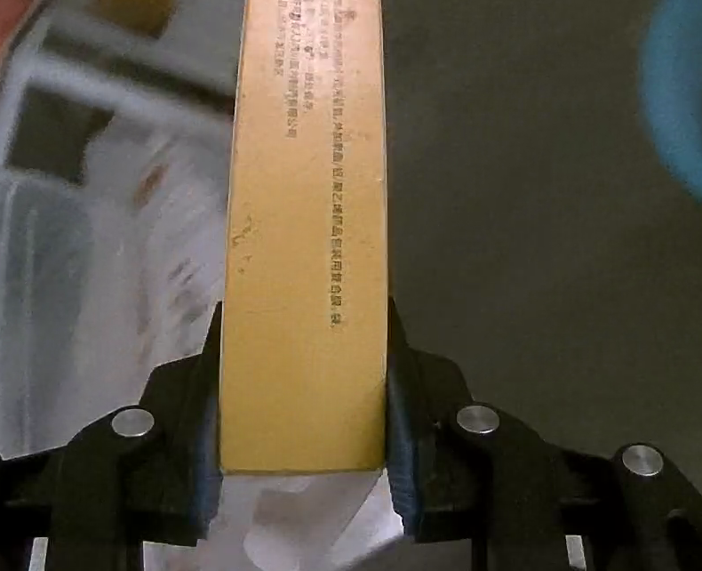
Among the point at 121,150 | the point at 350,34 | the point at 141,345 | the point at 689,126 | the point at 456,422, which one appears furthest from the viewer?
the point at 121,150

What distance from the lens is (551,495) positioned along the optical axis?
0.071 m

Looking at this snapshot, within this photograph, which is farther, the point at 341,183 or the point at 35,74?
the point at 35,74

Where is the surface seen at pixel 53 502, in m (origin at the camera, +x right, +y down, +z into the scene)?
(-0.041, 0.033, 0.066)

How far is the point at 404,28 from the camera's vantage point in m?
1.041

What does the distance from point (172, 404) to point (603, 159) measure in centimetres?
69.8

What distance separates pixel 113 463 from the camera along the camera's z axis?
0.243 feet

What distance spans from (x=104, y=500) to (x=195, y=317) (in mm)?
345

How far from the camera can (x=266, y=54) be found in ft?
0.330

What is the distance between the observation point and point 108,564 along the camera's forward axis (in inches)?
2.29

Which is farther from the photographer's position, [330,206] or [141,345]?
[141,345]

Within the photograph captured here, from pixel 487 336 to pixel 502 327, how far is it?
0.029m

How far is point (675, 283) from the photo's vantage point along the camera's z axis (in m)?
0.559

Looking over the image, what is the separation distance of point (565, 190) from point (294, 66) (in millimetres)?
679

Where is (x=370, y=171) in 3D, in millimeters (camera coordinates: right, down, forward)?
(4, -22, 103)

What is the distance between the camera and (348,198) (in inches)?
3.97

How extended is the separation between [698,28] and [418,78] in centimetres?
66.6

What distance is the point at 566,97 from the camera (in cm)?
71.3

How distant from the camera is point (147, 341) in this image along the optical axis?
47.7 cm

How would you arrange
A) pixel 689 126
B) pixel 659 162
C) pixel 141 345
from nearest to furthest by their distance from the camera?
pixel 689 126 → pixel 141 345 → pixel 659 162

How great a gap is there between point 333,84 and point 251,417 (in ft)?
0.213

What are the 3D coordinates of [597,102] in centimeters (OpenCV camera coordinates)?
(34.5, -23.6, 67.0)

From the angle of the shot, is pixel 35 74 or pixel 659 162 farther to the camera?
pixel 35 74
